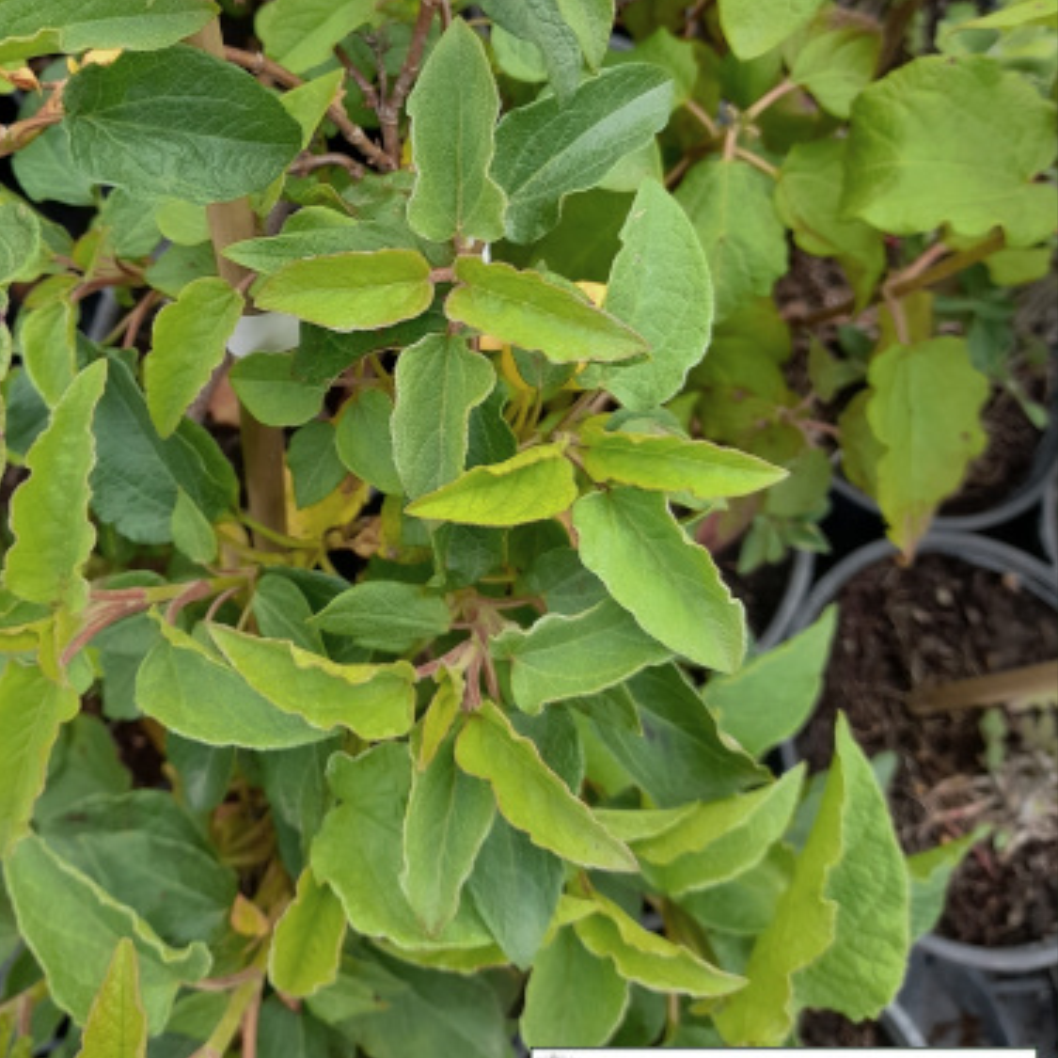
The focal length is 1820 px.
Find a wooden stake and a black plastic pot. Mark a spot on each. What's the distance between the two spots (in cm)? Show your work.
Wooden stake: at (991, 689), depth ~ 47.4 cm
Black plastic pot: at (1031, 585), depth ~ 51.8 cm
Difference across the image ~ 3.3 cm
Depth difference = 51.8 - 47.4 = 4.4 cm
Distance = sqrt(difference across the image**2 + depth difference**2) = sqrt(3.3**2 + 4.4**2) = 5.5 cm
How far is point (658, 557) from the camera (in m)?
0.28
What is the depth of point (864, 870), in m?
0.31
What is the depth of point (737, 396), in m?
0.41
